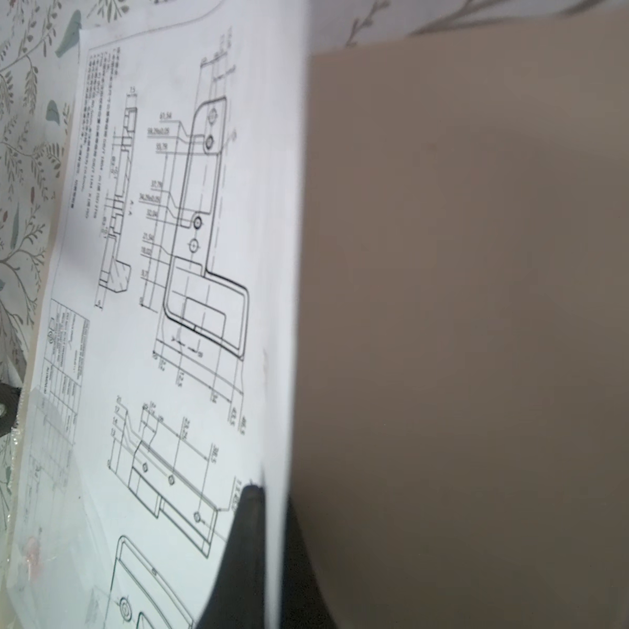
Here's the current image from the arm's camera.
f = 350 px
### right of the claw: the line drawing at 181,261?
No

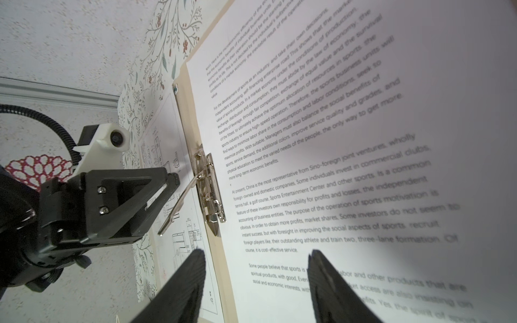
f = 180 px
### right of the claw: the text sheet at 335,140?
Yes

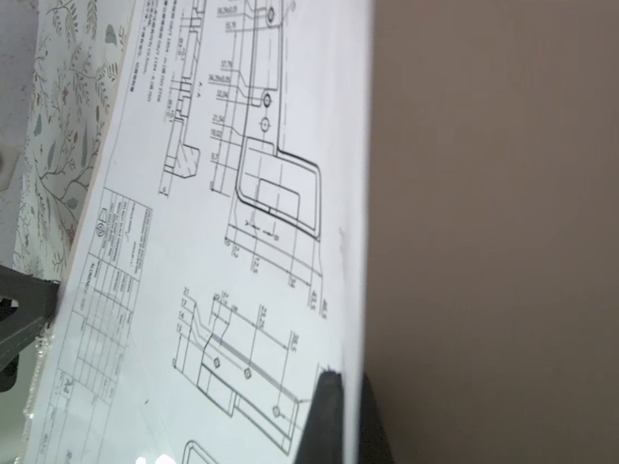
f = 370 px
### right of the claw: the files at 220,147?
No

